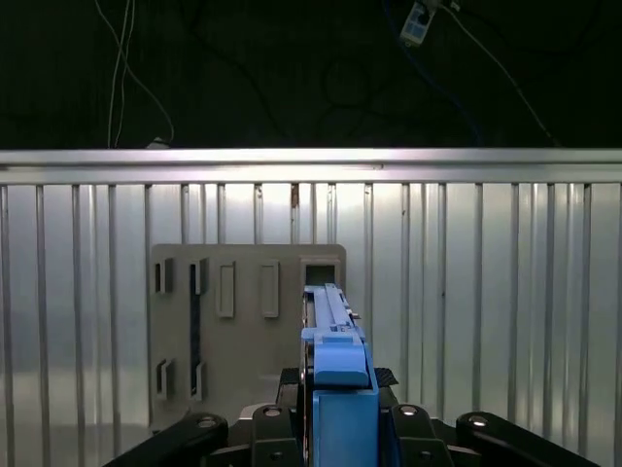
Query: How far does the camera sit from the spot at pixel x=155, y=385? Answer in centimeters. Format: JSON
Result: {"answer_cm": 39.4}
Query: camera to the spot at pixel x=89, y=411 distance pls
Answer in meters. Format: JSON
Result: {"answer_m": 0.426}
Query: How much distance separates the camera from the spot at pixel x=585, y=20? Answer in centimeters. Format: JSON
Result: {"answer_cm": 122.9}
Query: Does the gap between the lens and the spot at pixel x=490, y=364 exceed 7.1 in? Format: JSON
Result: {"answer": true}
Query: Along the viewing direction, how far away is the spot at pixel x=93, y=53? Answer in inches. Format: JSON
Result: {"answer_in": 49.0}
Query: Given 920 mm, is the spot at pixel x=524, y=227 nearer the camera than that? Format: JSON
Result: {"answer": true}
